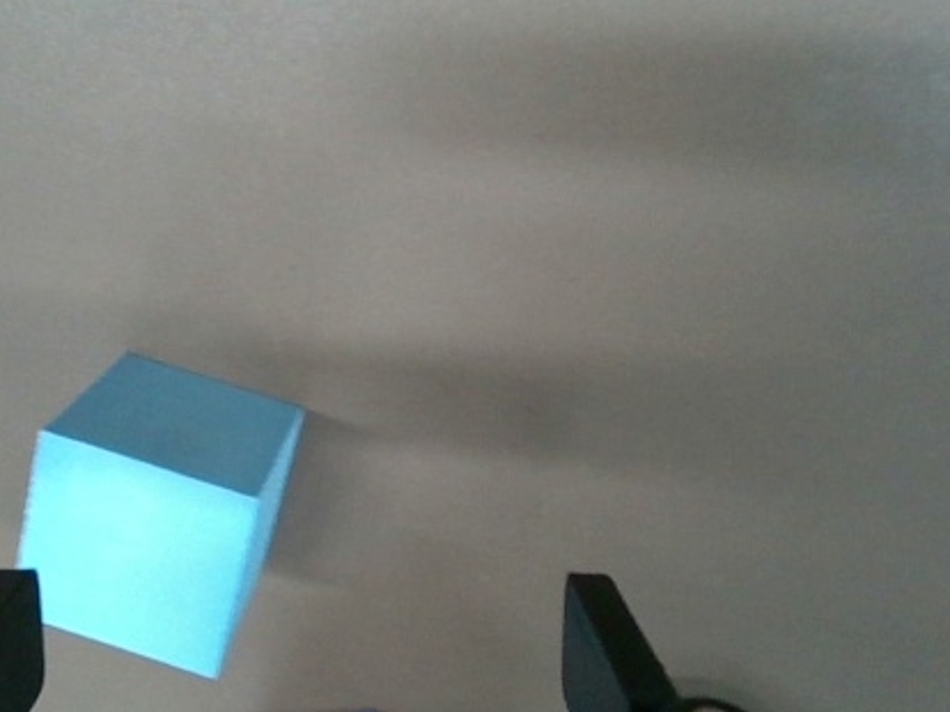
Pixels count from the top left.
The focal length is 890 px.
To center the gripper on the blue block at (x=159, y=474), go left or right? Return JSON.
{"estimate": "left"}
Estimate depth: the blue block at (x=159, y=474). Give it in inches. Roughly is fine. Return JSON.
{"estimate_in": 9}
